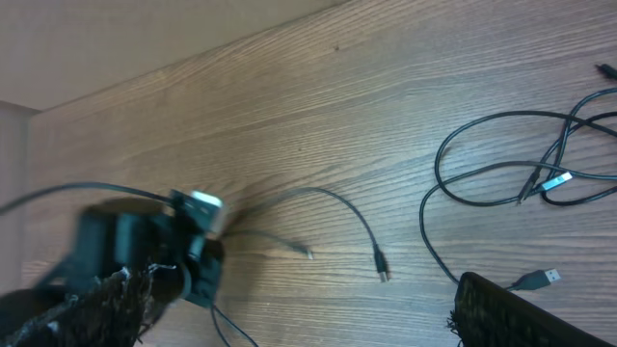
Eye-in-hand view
The camera's distance to the spot at pixel x=491, y=276 comes out to 37.8 centimeters.
The camera's distance to the spot at pixel x=166, y=116 comes out to 62.5 centimeters.
The camera's distance to the spot at pixel x=538, y=34 comes out to 38.1 centimeters.
The camera's distance to the spot at pixel x=178, y=321 comes out to 56.4 centimeters.
